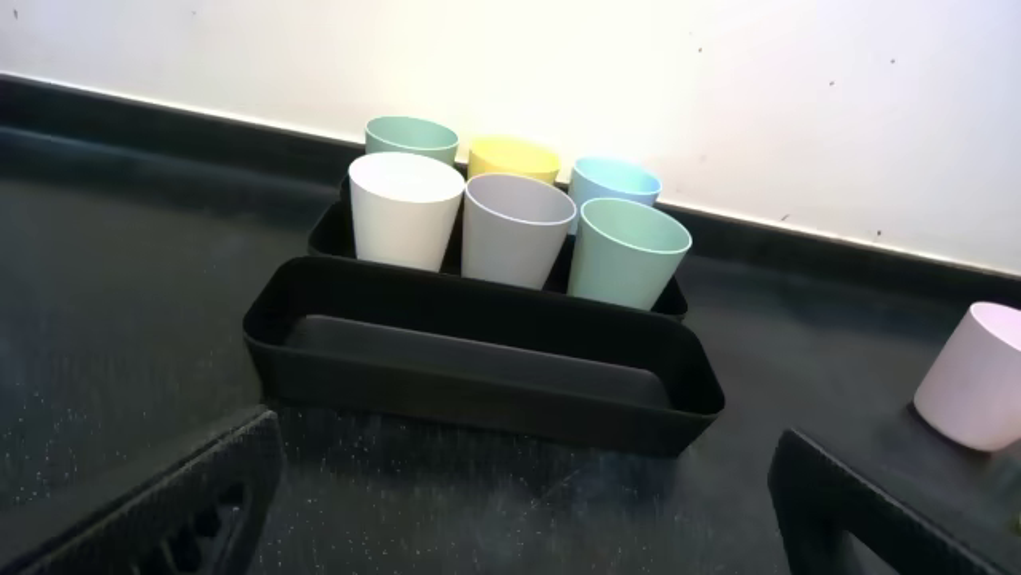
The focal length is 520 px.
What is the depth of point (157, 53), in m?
0.458
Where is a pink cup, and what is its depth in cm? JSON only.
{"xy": [969, 390], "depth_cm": 34.3}
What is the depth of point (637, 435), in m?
0.281
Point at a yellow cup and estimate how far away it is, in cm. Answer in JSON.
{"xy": [522, 152], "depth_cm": 45.3}
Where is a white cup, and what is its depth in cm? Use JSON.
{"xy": [388, 230], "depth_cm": 32.9}
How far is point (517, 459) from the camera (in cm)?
27.9
